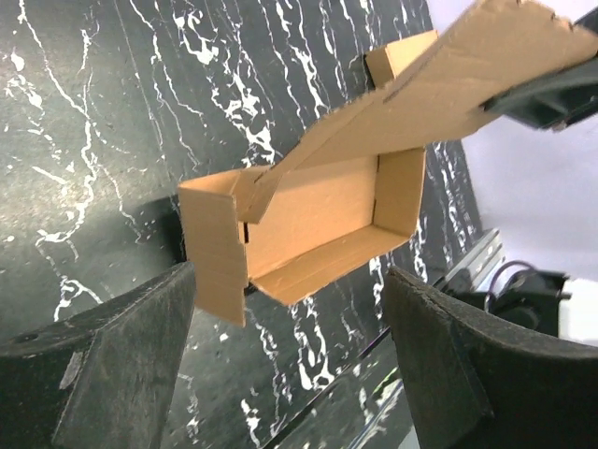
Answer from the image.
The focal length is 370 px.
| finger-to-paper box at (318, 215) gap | 7.7 in |
